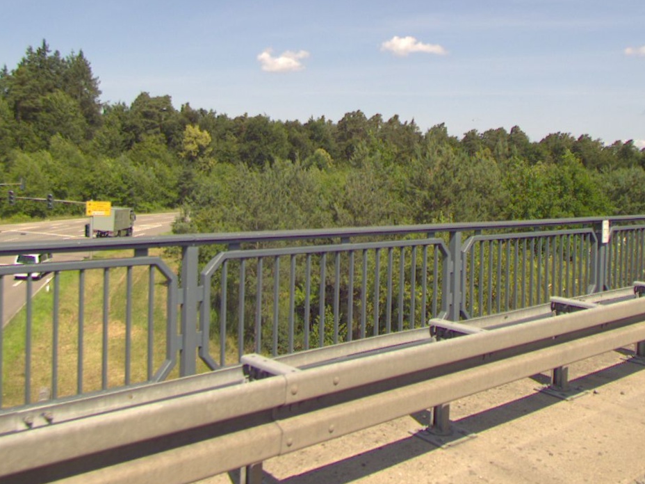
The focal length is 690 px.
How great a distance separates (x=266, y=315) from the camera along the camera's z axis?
38.9m

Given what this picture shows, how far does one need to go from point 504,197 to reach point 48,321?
28.5 meters

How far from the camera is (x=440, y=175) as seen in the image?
36437 mm

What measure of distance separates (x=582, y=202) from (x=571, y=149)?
5.20m

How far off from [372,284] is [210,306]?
1232 inches

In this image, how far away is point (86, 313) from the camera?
44446 millimetres

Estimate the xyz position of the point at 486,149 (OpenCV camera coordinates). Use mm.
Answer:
(10711, -5836, 45551)

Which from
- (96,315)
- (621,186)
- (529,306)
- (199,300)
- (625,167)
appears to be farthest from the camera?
(625,167)

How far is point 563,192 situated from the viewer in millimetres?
54750

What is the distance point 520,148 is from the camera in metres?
55.8

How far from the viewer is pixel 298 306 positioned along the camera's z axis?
4158 centimetres

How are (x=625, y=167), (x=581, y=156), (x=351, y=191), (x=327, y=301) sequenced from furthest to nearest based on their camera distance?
1. (x=625, y=167)
2. (x=581, y=156)
3. (x=327, y=301)
4. (x=351, y=191)

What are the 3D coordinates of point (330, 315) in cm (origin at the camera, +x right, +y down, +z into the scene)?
(40, 352, 3521)

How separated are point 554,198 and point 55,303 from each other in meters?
32.3

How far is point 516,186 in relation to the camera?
1854 inches

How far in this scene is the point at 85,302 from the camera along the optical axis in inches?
1897

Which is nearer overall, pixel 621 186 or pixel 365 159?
pixel 365 159

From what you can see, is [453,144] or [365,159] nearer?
[453,144]

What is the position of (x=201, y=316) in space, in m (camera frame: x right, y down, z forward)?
(-7.37, 4.35, 42.38)

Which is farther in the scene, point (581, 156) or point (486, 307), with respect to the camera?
point (581, 156)

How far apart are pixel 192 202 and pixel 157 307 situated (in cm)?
1703

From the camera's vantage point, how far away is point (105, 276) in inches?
2331

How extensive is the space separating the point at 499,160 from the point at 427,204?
10.7m
